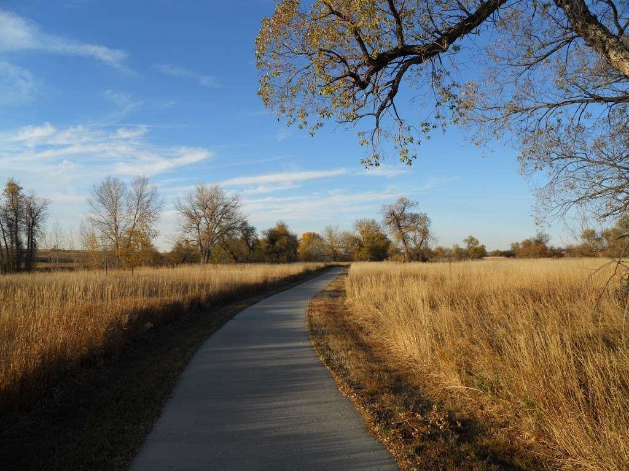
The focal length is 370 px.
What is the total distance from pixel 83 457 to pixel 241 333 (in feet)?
20.4

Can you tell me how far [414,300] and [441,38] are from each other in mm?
6056

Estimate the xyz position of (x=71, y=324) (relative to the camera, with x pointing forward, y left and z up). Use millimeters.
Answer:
(6617, 4348, -1600)

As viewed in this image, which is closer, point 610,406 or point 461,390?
point 610,406

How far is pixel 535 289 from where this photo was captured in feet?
39.3

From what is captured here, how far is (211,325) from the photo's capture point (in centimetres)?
1096

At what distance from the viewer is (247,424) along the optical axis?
4.28 metres

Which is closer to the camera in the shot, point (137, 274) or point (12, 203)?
point (137, 274)

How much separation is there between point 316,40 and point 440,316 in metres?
5.83

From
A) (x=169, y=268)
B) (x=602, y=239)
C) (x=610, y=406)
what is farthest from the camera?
(x=169, y=268)

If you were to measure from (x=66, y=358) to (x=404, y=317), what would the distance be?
6547 mm

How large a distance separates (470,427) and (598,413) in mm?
1262

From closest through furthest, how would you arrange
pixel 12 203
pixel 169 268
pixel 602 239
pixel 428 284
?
pixel 602 239 < pixel 428 284 < pixel 169 268 < pixel 12 203

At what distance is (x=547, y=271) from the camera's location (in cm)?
1454

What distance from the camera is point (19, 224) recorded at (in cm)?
3875

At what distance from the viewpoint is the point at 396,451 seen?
11.9 feet

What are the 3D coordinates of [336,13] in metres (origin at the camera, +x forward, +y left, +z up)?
(6.46, -0.39, 3.89)

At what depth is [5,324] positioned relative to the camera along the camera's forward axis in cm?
610

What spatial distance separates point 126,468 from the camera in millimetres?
3354

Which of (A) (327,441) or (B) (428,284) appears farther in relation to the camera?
(B) (428,284)

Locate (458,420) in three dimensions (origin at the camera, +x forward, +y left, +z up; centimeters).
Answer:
(441, -172, -221)

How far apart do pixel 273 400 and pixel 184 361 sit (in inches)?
108

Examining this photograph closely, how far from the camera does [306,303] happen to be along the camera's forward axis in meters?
16.2
